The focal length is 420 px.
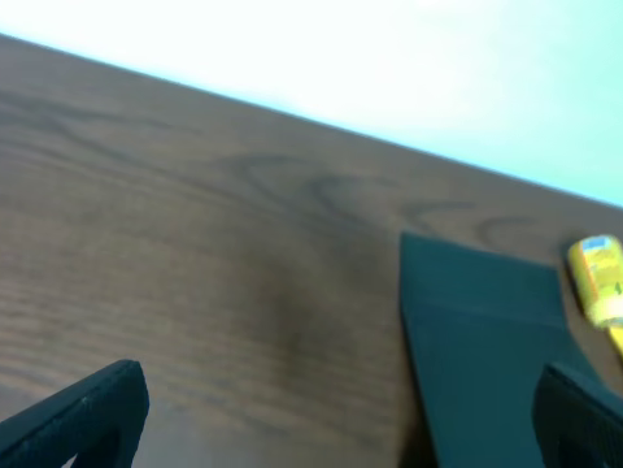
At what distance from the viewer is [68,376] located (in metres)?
0.326

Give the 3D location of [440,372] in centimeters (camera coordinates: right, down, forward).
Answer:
(11.1, 11.8, 35.3)

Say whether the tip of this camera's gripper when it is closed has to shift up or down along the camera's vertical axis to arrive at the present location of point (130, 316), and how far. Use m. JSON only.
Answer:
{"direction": "down", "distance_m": 0.035}

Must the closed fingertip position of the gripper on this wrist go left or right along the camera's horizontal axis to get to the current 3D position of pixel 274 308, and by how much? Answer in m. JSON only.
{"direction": "left", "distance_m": 0.038}

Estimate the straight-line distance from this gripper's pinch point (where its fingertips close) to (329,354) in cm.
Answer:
29.2

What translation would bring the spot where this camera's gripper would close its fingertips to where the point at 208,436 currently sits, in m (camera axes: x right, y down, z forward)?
(-0.083, 0.120, 0.230)

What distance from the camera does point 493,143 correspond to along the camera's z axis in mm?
532

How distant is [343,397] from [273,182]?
0.754ft

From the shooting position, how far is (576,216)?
54.6 centimetres

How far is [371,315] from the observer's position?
15.96 inches

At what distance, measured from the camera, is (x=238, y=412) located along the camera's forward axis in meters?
0.337

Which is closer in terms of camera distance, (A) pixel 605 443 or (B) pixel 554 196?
(A) pixel 605 443

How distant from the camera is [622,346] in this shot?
0.437 meters

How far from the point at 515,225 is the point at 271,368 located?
0.348m

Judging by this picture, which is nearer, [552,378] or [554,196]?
[552,378]

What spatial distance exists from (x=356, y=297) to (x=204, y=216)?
0.552 ft

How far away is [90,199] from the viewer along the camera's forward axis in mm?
403

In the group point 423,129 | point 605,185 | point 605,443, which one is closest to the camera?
point 605,443

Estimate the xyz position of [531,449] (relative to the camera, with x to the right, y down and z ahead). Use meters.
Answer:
(0.167, 0.163, 0.307)

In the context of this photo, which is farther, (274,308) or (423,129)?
(423,129)

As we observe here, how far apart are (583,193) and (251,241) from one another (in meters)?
0.480

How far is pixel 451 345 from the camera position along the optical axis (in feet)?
1.274

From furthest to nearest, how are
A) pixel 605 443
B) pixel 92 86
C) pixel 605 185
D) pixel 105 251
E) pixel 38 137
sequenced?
pixel 605 185 > pixel 92 86 > pixel 38 137 > pixel 105 251 > pixel 605 443

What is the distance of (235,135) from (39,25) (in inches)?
9.57

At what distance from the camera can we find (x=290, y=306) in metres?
0.392

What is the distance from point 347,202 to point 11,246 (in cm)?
31.3

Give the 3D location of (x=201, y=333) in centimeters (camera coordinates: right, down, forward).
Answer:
(-9.2, 8.4, 36.3)
